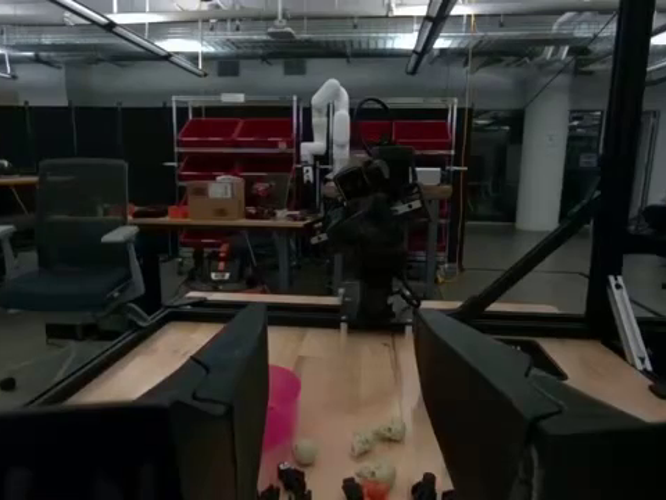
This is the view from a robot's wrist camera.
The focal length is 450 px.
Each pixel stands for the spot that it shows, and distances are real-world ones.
distance point (115, 40) to point (254, 445) ... 19.0 ft.
point (169, 334) distance from point (78, 97) ... 18.2 ft.
measured depth of point (115, 40) ... 15.9 ft.
more remote of point (169, 334) and point (78, 97) ... Point (78, 97).
point (473, 277) distance from lens ... 13.3 ft.
shallower of point (550, 382) and point (210, 286) ... Point (550, 382).
